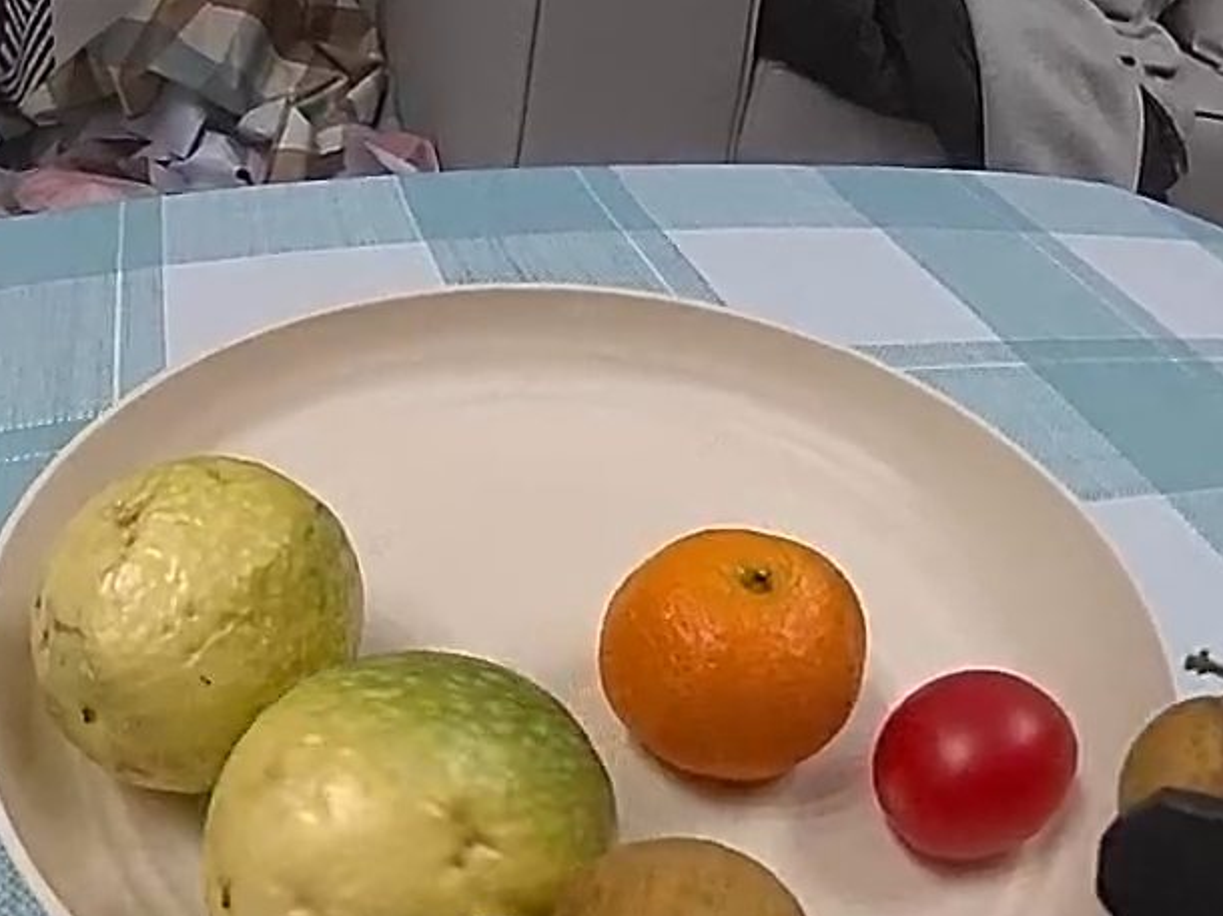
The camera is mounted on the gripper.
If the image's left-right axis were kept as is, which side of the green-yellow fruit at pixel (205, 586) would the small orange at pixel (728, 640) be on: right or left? right
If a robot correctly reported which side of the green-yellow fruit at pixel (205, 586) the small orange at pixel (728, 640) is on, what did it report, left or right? right
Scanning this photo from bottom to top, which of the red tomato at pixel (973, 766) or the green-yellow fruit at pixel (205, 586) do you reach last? the green-yellow fruit
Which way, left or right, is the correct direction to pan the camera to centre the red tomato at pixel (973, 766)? right
